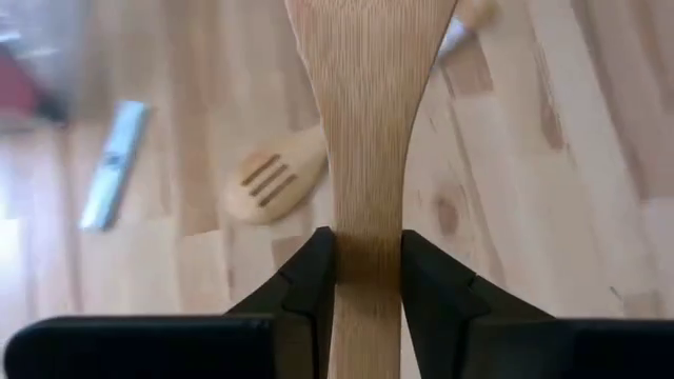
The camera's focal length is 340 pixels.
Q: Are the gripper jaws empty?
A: No, they're closed on a wooden piece.
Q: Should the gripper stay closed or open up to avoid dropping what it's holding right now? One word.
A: Closed
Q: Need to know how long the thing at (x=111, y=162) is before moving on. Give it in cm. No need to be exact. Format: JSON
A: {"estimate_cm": 13}
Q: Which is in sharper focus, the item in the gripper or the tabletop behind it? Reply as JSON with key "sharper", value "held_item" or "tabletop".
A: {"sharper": "held_item"}
